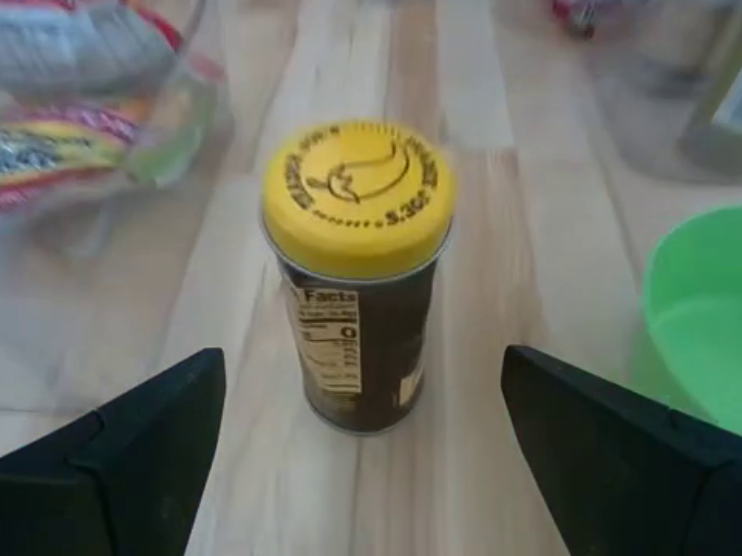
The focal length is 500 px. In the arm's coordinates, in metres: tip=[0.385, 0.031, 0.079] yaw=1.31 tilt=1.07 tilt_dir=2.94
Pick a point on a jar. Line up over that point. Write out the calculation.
Jar: pixel (356, 278)
Spot straight below the gripper: (384, 507)
Error right in the picture ≈ -0.002 m
Error up in the picture ≈ 0.020 m
Picture right, in the arm's axes = (cos(yaw), sin(yaw)) = (cos(1.31), sin(1.31)) = (0.258, 0.966)
Picture up, in the arm's axes = (-sin(yaw), cos(yaw)) = (-0.966, 0.258)
Move = error right × picture right + error up × picture up = -0.002 × (0.258, 0.966) + 0.020 × (-0.966, 0.258) = (-0.020, 0.003) m
Goal = tip + move = (0.385, 0.031) + (-0.020, 0.003) = (0.365, 0.034) m
Distance to move = √((-0.020)² + 0.003²) = 0.02022 m
Lined up before moving (within 0.02 m)? 0.02022 ≥ 0.02, so no
